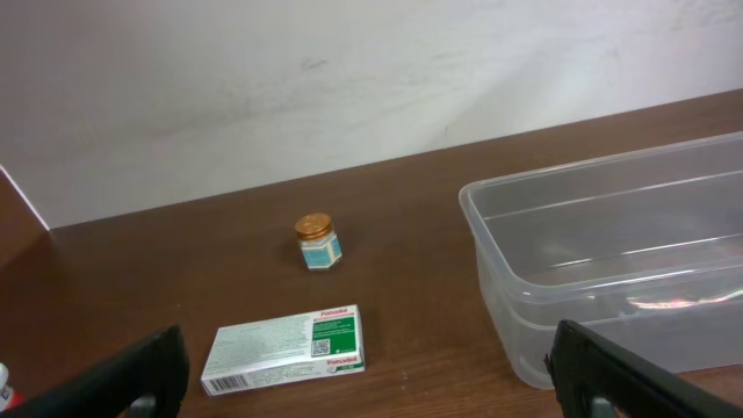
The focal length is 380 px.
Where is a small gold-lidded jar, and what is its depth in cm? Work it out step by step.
Location: (316, 230)
Edges: (310, 215), (326, 268)
Size in the image = √((326 - 310)² + (268 - 215)²) = 55 px
Real size ≈ 5.9 cm
Depth = focal length × real size / size in the image = 380 × 5.9 / 55 = 40.8 cm
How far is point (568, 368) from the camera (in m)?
0.088
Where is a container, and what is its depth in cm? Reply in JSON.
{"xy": [607, 232], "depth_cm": 32.4}
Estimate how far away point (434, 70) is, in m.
0.572
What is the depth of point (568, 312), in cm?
19.0
